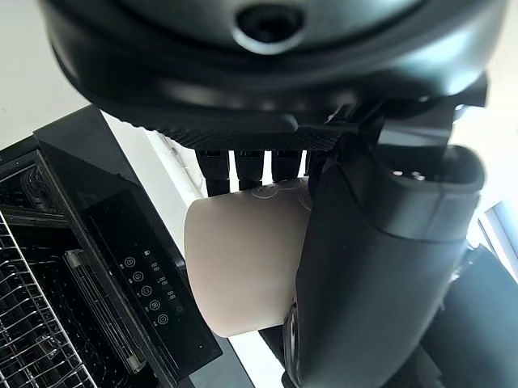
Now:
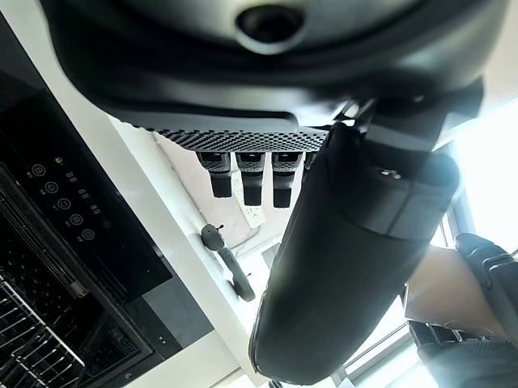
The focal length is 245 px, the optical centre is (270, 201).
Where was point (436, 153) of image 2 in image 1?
on the gripper
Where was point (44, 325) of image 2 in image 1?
out of view
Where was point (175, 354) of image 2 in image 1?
out of view
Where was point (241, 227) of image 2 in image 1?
hidden
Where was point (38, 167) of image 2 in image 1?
[129, 259]
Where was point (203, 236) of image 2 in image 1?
hidden
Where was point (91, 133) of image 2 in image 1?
[176, 229]
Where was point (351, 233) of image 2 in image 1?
on the gripper
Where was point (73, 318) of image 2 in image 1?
out of view
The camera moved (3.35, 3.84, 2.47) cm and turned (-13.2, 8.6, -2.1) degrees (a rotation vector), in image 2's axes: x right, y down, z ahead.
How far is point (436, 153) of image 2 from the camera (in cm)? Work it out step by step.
In image 1: it moves with the camera, so can't triangulate
Estimated depth ≈ 6.1 cm
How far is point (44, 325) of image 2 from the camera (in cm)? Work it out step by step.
In image 1: out of view, so can't triangulate
Estimated depth ≈ 34.6 cm
